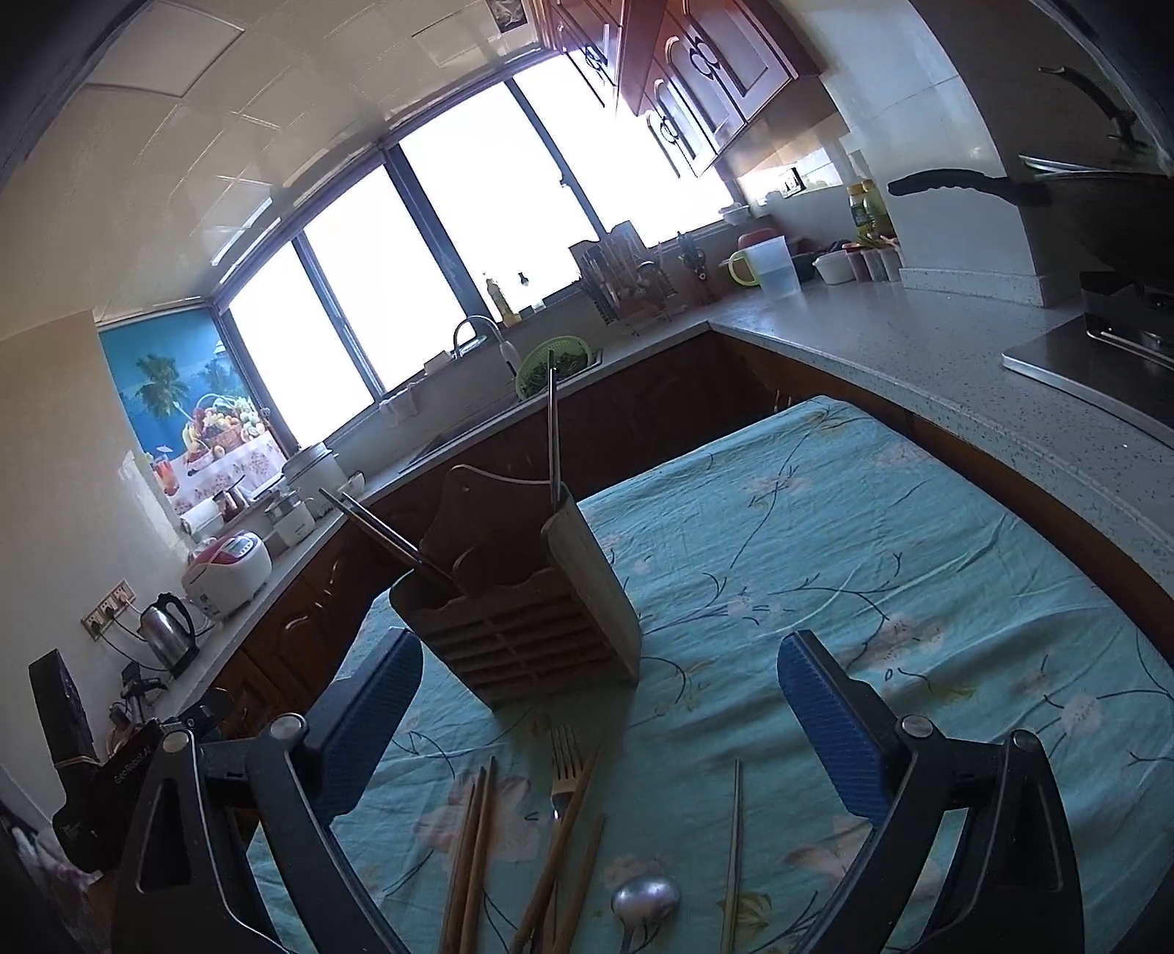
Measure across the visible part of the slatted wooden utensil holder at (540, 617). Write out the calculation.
Actual span ~ 18.3 cm
Edges: (444, 483), (561, 691)
Apparent span = sqrt((561 - 444)**2 + (691 - 483)**2) = 239 px
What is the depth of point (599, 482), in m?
1.447
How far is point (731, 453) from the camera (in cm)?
53.4
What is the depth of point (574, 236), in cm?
171.6
